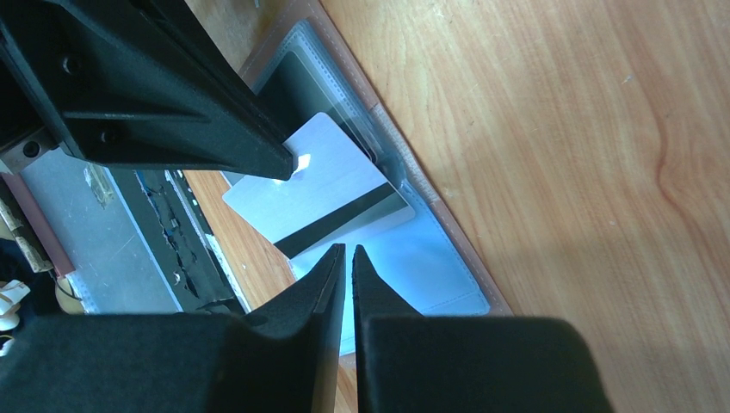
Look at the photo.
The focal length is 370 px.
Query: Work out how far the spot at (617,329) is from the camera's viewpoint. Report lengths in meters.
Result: around 0.120 meters
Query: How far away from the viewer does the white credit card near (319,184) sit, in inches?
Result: around 6.1 inches
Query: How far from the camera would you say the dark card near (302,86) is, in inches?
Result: around 6.1 inches
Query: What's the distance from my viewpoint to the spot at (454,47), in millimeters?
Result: around 121 millimeters
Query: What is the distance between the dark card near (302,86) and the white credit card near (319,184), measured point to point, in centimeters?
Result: around 4.2 centimeters
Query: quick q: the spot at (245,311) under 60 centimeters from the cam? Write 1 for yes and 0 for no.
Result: 1
